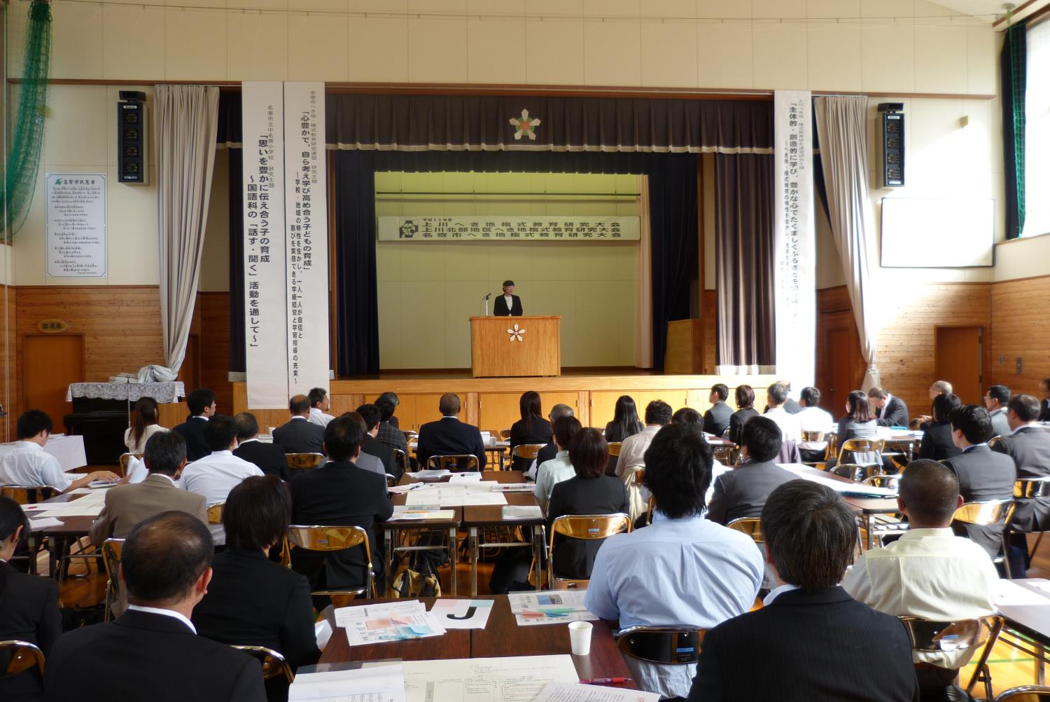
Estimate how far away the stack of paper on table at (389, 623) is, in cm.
212.5
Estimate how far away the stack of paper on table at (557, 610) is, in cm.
225.2
